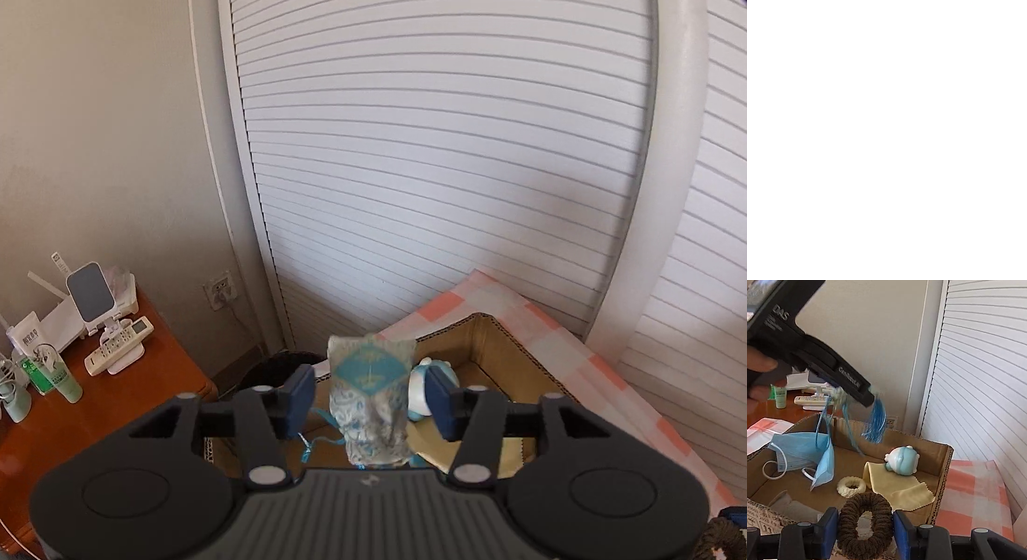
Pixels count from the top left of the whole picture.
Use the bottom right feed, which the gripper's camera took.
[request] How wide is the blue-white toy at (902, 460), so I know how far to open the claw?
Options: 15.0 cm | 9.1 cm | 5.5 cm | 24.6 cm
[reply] 5.5 cm
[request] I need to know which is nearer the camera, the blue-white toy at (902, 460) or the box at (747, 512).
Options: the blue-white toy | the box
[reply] the box
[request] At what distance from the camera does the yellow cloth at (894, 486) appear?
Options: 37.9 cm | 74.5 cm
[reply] 37.9 cm
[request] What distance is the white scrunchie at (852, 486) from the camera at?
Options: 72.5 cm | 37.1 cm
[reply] 37.1 cm
